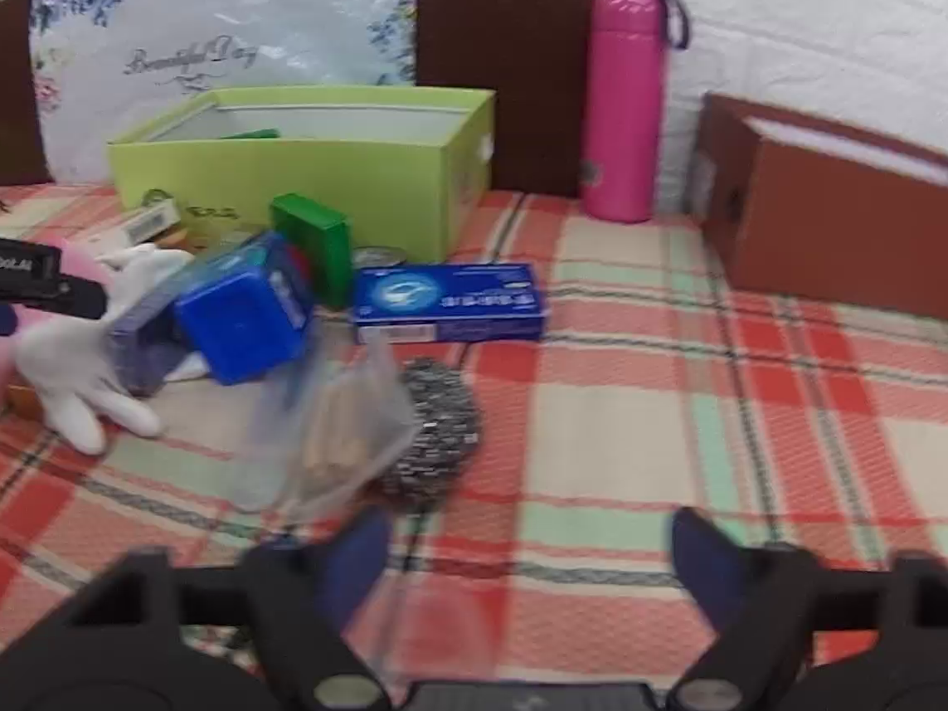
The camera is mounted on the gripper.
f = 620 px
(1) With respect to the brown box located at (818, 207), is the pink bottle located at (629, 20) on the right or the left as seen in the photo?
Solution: Left
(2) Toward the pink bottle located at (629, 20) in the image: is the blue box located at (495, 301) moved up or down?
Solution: Up
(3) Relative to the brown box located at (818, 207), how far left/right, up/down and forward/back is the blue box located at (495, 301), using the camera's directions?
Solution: Left by 21.5 cm, then down by 6.9 cm, then back by 1.4 cm
